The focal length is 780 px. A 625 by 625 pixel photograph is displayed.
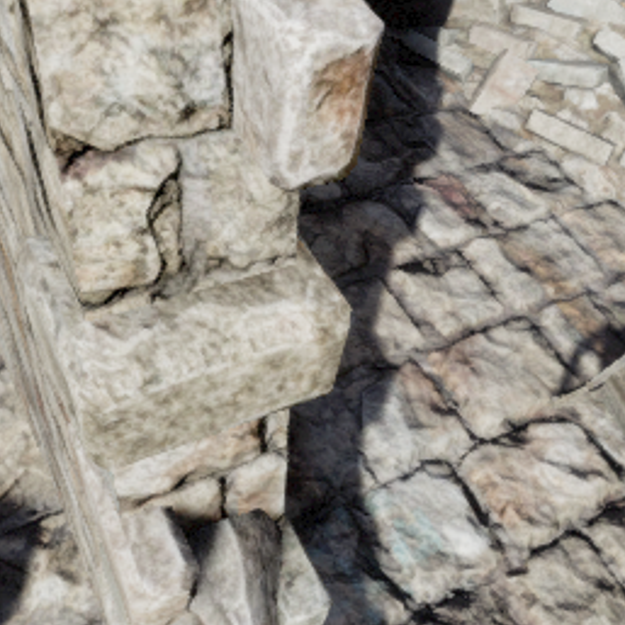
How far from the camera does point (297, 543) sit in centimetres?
302

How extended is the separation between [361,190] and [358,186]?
6 centimetres

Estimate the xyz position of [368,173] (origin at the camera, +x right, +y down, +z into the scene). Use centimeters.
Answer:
(53, -132, 736)

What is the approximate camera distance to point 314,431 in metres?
5.55

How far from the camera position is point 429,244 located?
22.7ft

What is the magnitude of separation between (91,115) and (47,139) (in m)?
0.12

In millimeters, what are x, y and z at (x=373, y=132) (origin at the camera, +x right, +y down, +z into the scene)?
(605, -1811, 7756)

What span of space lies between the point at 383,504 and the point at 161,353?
367cm

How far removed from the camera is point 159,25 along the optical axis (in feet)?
5.21

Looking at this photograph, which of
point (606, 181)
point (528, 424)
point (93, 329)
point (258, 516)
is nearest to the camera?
point (93, 329)

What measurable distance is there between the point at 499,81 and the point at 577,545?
490cm

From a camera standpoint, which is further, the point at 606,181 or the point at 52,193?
the point at 606,181

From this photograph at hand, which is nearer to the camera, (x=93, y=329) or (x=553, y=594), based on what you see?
(x=93, y=329)

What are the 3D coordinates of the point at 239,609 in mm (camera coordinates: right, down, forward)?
(-249, 1002, 2662)

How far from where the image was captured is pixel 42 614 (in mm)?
4500

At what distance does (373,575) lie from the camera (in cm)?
497

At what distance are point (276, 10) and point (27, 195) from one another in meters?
1.02

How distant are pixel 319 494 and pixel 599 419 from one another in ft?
7.70

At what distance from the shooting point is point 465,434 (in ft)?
18.9

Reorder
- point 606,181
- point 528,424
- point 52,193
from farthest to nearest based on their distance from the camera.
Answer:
1. point 606,181
2. point 528,424
3. point 52,193

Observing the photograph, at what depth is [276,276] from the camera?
7.10 ft

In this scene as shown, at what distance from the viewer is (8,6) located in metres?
1.60
